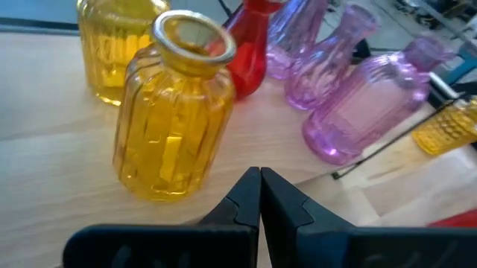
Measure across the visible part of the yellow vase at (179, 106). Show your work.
Physical size ≈ 5.2 cm
Edge pixels: (125, 96), (229, 116)
Size in the image = √((229 − 125)² + (116 − 96)²) = 106 px
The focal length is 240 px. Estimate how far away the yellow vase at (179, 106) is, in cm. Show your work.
Depth = focal length × physical size ÷ size in the image = 240 × 5.2 ÷ 106 = 11.8 cm
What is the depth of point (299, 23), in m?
0.253
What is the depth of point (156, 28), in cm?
10.2
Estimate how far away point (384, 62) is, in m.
0.191
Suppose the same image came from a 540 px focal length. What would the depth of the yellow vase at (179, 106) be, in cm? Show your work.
Depth = focal length × physical size ÷ size in the image = 540 × 5.2 ÷ 106 = 26.5 cm
